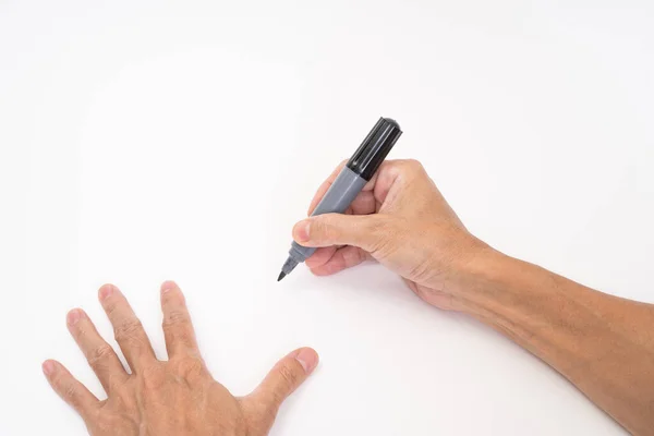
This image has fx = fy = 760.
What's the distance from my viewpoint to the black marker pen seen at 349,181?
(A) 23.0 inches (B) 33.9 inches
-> (A)
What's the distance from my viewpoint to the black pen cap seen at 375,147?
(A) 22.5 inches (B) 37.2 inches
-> (A)
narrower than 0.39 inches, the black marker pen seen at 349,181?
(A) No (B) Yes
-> (A)
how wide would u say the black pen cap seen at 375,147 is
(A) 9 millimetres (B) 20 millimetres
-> (B)
